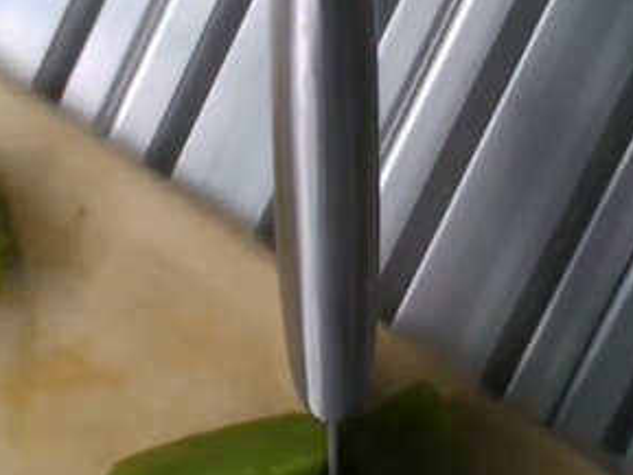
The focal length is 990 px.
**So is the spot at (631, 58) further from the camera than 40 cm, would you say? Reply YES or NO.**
NO

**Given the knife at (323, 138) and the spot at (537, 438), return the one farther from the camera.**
the spot at (537, 438)

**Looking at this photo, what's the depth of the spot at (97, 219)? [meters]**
approx. 0.281 m

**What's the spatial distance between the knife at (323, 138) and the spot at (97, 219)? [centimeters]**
approx. 14.7 cm

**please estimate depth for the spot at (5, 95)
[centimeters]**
approx. 28.2 cm

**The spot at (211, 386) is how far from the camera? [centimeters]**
approx. 27.9 cm

